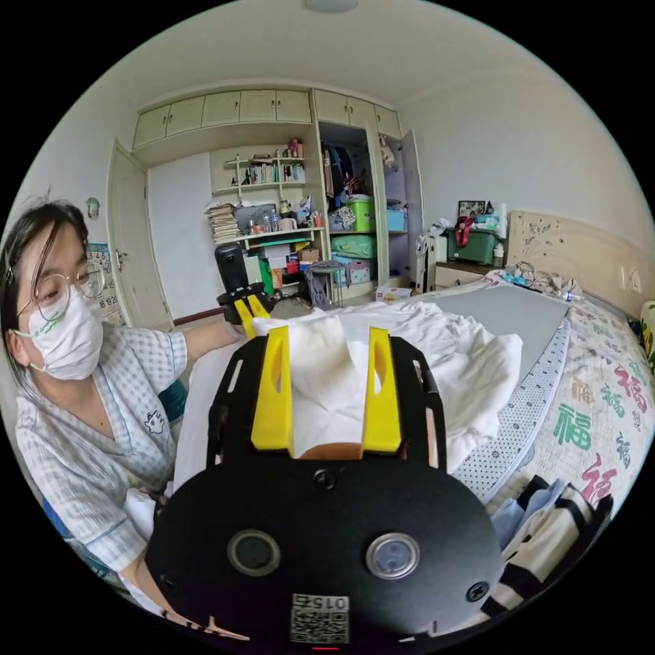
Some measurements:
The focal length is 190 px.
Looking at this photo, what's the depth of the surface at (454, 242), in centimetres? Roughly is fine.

152

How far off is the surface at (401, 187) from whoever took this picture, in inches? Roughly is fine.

83

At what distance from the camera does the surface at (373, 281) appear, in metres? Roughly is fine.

2.42

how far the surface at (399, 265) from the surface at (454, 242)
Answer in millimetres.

1097

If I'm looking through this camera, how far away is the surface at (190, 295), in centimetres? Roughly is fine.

213

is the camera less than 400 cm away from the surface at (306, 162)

Yes

